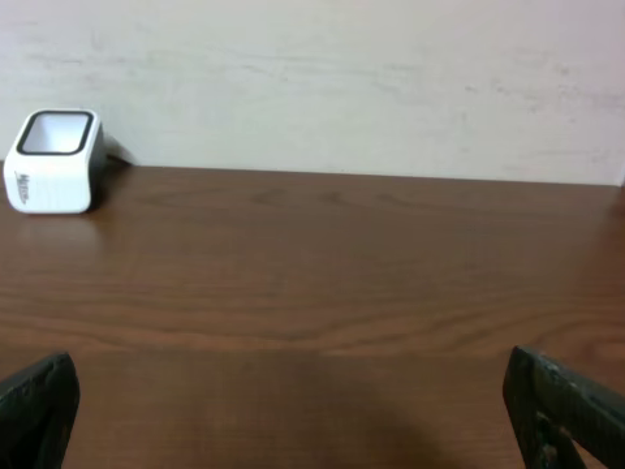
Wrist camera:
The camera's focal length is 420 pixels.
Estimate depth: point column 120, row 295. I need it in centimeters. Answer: The depth is 35.4 cm.
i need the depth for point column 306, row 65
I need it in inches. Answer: I'd estimate 21.2 in.
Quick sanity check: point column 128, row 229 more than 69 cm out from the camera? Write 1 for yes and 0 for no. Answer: 0
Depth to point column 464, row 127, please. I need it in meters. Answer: About 0.600 m.
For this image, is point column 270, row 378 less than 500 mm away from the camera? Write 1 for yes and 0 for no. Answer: 1
